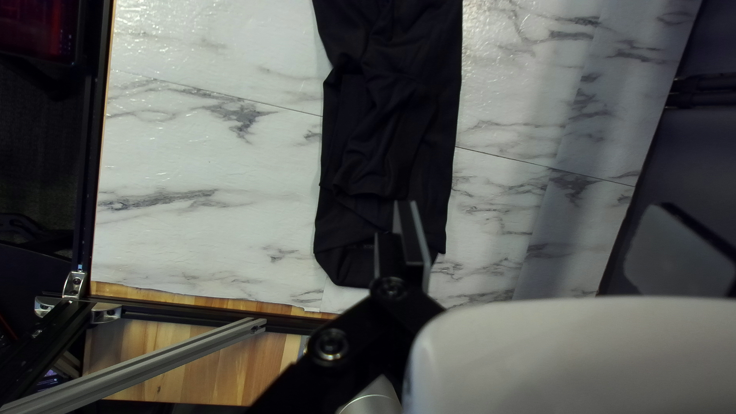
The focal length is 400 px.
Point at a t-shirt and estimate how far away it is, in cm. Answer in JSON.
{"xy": [391, 131], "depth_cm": 50.2}
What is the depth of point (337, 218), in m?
0.551
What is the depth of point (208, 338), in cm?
49.6
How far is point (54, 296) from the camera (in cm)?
51.2
